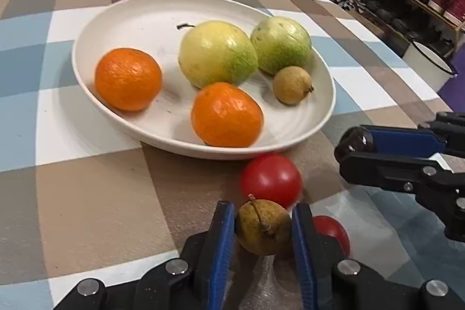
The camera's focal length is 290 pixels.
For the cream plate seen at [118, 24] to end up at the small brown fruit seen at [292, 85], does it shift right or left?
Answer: right
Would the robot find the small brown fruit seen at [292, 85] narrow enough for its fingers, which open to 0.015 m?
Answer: no
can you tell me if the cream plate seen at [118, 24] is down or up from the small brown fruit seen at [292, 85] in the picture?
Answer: up
